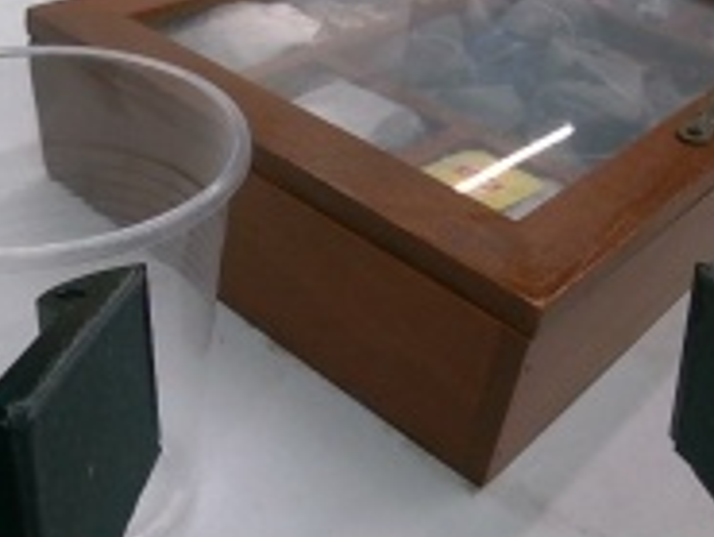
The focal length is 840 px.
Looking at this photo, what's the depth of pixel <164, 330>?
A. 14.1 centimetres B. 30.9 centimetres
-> A
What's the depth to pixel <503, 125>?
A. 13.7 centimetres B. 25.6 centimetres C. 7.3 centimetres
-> B
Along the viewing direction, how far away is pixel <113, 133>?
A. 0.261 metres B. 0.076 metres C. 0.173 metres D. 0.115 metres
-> C
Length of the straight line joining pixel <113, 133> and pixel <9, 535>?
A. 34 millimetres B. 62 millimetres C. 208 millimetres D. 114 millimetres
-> D
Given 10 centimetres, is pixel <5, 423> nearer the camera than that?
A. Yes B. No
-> A
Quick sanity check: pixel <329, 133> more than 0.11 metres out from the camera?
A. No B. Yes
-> B
